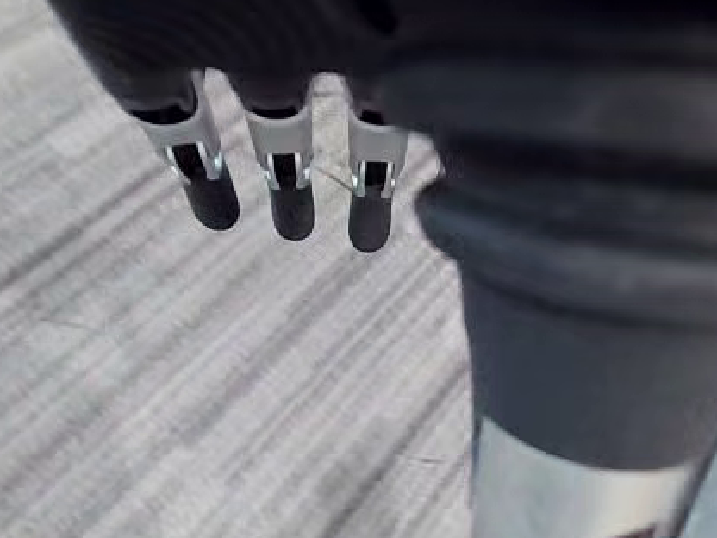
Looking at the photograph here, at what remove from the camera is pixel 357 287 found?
68.8 centimetres

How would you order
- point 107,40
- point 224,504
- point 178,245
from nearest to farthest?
point 107,40 → point 224,504 → point 178,245

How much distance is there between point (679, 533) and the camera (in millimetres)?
653

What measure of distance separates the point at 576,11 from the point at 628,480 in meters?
0.056

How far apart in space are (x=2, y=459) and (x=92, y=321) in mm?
164

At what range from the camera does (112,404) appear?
21.97 inches

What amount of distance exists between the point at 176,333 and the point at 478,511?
0.577m

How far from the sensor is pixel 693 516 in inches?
25.83

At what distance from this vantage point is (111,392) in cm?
56.3

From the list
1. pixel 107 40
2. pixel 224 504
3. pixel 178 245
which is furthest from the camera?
pixel 178 245

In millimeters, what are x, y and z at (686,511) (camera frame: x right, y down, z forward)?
(450, 332, 672)

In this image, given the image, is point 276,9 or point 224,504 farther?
point 224,504

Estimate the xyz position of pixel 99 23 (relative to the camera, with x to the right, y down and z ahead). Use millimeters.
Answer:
(-31, -29, 68)

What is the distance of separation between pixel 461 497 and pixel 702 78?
64.5 centimetres

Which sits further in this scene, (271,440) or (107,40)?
(271,440)

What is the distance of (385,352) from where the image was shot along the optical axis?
0.661m

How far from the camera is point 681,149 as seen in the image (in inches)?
1.88

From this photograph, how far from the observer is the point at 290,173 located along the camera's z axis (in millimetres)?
174

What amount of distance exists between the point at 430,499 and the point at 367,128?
561mm

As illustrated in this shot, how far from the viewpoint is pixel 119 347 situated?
58.5cm

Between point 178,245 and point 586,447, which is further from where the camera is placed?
point 178,245

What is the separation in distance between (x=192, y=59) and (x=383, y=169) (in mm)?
98

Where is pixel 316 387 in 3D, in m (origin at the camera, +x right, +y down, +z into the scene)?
(-0.052, 0.145, 0.620)
